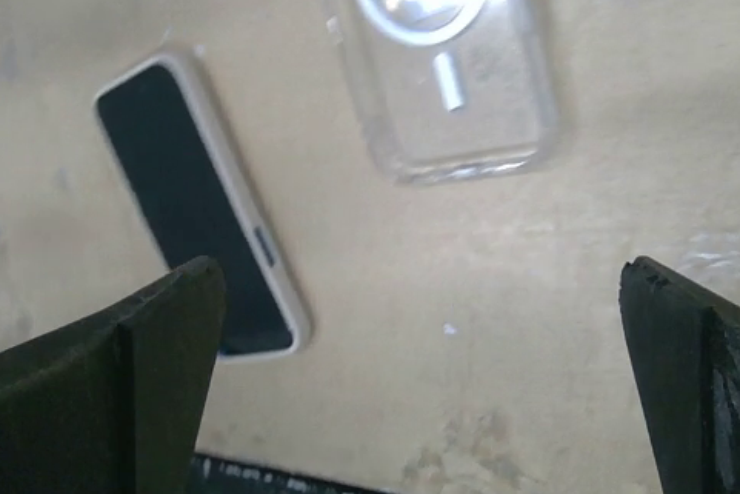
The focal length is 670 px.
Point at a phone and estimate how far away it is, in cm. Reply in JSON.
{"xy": [156, 108], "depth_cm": 30.8}
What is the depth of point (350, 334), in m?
0.313
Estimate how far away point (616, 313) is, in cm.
24.3
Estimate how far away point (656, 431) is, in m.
0.128
